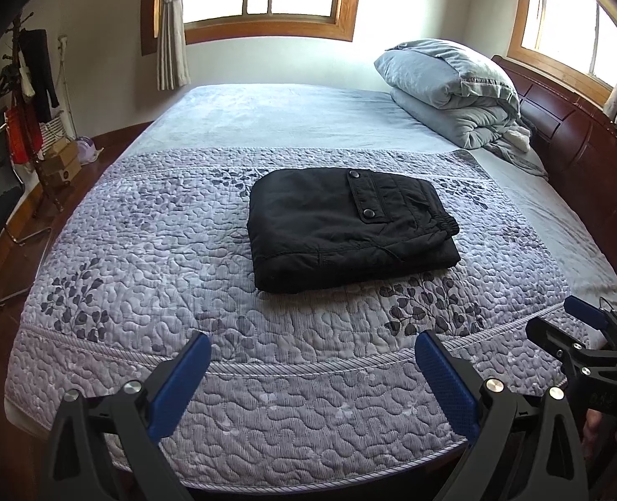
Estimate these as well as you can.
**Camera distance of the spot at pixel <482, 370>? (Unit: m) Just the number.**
0.286

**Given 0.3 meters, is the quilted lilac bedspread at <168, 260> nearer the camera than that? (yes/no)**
no

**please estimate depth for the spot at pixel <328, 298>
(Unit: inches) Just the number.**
14.0

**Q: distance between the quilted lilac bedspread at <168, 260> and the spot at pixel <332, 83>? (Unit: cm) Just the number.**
194.5

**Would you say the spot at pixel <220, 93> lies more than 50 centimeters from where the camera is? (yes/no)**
yes

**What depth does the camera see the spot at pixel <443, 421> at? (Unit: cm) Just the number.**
23.9

